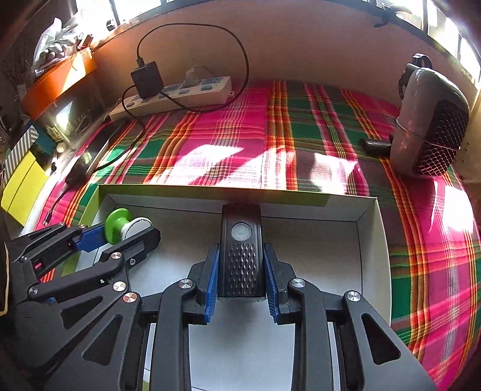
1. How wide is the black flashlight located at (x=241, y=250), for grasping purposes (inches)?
1.0 in
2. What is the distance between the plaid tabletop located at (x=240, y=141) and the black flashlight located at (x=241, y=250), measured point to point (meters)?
0.137 m
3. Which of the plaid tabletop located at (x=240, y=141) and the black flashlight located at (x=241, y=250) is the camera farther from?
The plaid tabletop
